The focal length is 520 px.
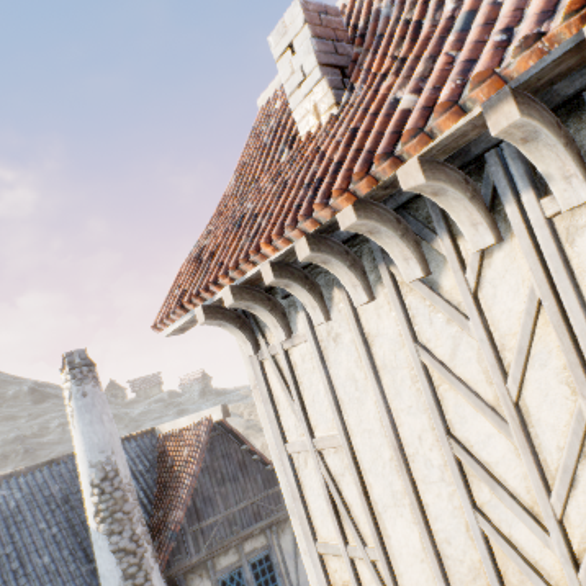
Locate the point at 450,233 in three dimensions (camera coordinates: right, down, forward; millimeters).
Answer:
(926, -344, 3114)

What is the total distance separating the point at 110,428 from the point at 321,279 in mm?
8307

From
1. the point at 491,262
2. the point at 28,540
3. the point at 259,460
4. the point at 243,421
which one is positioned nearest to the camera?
the point at 491,262

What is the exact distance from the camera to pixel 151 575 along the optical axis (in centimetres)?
1012

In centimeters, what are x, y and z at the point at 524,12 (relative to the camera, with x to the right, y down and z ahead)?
(107, -129, 250)

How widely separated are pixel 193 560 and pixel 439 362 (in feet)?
32.8

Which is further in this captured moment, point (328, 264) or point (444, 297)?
point (328, 264)

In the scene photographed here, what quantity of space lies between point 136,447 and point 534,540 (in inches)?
494

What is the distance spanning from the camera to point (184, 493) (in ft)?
37.7

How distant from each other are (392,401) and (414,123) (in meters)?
1.95

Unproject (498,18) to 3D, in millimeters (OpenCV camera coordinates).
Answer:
(1070, -1425, 2815)

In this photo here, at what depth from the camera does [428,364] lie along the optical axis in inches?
132

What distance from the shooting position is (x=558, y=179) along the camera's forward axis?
99.6 inches

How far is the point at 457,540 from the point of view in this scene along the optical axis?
11.2 feet

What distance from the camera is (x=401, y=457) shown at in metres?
3.64

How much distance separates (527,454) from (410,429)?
86 centimetres

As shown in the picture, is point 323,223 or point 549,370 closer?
point 549,370

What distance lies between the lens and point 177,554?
1102 cm

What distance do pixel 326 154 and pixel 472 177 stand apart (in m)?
1.11

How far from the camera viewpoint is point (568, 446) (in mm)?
2721

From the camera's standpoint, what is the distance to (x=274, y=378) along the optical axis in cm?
481

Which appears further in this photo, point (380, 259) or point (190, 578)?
point (190, 578)

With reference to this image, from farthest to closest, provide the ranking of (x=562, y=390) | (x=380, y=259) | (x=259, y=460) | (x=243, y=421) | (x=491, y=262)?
(x=243, y=421), (x=259, y=460), (x=380, y=259), (x=491, y=262), (x=562, y=390)
